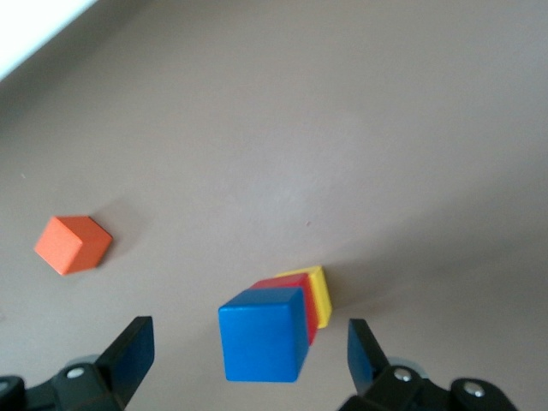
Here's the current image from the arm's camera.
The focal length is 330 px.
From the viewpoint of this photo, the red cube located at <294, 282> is 0.261 meters away.
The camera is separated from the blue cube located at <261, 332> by 0.202 meters.
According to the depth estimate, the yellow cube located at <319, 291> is 0.298 meters from the camera.
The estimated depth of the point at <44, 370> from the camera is 0.436 meters.
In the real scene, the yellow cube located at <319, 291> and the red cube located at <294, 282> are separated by 0.047 meters, point to point.
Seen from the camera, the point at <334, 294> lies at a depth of 0.340 meters.
